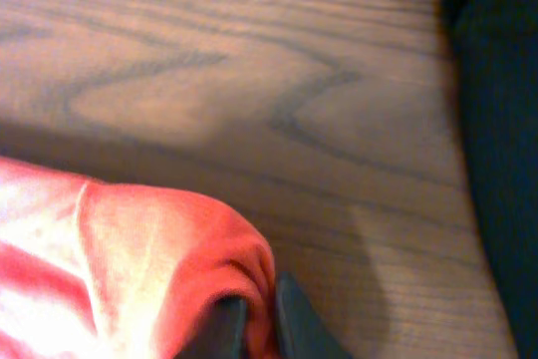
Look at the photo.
Query: the red cloth located at column 93, row 264 less than 8 inches from the end effector fingertips
Result: Yep
